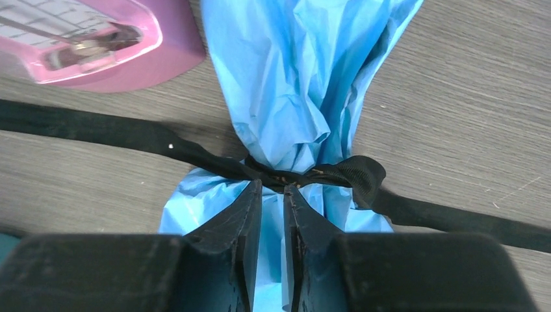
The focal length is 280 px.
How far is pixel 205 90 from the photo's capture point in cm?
22.2

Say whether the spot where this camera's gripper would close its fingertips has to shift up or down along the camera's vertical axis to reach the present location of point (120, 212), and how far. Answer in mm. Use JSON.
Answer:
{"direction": "down", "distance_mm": 33}

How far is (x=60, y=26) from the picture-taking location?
4.99 inches

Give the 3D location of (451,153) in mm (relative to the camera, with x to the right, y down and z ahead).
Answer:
(150, -3, 240)

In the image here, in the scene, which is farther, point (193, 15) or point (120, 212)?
point (120, 212)

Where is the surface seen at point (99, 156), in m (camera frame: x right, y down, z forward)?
(-0.150, 0.000, 0.235)

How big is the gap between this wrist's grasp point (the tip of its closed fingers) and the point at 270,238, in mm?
36

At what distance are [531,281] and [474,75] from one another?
21.8 cm

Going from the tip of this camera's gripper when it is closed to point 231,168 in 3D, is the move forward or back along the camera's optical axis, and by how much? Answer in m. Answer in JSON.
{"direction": "forward", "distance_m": 0.033}

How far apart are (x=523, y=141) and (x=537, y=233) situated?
96 mm

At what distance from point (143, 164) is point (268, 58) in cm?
15.4

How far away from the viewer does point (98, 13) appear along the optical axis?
5.08 inches

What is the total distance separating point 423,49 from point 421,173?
0.103 metres

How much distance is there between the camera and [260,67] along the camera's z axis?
0.501 feet

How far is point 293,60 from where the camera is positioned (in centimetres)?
14.6

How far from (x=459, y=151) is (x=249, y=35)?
0.203 meters

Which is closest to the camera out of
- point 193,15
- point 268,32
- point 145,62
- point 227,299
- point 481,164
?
point 227,299

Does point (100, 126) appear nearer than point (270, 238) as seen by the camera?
No

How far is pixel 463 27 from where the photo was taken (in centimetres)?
21.2

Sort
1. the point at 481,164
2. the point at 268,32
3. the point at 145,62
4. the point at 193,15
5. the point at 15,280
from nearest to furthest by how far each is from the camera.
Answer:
the point at 15,280 < the point at 268,32 < the point at 145,62 < the point at 193,15 < the point at 481,164

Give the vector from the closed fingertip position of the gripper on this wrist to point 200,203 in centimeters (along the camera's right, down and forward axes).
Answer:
(-4.8, 1.4, 3.7)

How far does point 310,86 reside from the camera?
147 mm

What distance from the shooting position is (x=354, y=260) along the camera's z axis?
3.4 cm

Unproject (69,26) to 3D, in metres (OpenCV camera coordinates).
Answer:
(-0.096, -0.061, 0.129)

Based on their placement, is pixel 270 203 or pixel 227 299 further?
pixel 270 203

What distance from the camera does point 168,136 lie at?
0.758 ft
